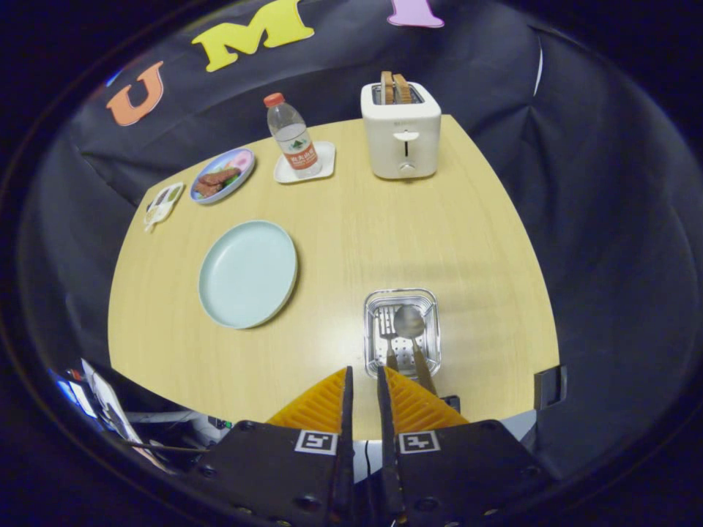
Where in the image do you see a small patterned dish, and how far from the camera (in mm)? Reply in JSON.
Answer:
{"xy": [222, 175], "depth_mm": 505}

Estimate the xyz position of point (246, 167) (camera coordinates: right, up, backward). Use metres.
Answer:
(-0.280, 0.289, -0.526)

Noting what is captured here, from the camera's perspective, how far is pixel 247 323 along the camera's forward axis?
34.3cm

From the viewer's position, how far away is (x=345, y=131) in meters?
0.535

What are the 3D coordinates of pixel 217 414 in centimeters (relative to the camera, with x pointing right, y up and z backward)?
(-25.7, -31.5, -28.8)

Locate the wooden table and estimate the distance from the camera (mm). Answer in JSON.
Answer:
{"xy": [406, 233], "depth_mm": 378}

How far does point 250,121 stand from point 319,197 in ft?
1.730

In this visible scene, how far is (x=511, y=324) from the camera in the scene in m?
0.279

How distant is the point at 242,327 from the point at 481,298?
36.8cm

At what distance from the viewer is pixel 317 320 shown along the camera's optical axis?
33.9 centimetres

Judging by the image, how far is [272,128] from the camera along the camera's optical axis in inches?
13.12

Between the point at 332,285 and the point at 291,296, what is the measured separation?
69mm

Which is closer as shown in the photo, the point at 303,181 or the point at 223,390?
the point at 223,390

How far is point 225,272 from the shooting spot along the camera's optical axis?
15.71 inches

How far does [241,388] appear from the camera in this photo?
0.307 m

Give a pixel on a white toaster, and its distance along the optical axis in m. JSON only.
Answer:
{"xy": [401, 130], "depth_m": 0.298}

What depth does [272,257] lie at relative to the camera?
396 millimetres

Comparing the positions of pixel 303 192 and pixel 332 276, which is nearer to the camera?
pixel 332 276

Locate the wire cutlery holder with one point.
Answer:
[403, 331]

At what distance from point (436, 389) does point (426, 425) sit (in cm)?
24.2

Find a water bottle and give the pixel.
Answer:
(292,137)

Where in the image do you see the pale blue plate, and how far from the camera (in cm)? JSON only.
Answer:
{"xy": [249, 274], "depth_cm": 39.1}
